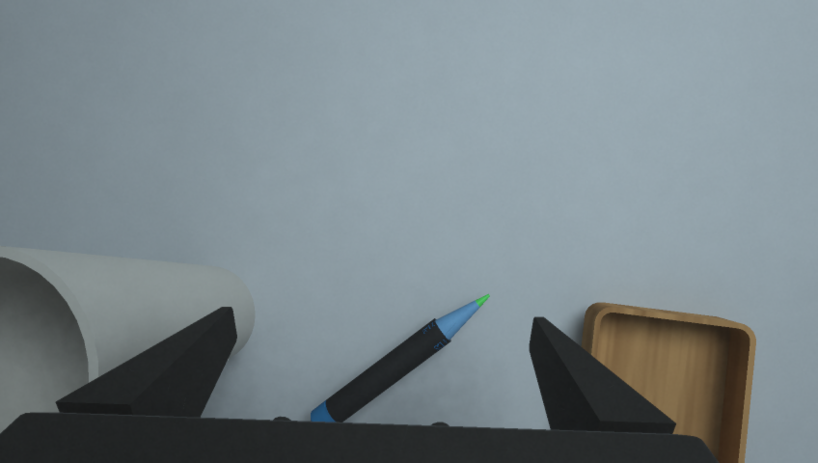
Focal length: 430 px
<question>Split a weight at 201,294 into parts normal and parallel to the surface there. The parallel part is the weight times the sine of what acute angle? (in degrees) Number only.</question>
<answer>84</answer>
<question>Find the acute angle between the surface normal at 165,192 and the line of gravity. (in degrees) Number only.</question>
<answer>0</answer>
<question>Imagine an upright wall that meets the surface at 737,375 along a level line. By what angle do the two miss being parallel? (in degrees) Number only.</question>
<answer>0</answer>
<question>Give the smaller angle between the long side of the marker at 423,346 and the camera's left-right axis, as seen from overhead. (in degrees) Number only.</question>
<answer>38</answer>
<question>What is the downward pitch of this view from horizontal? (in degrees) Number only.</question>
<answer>83</answer>
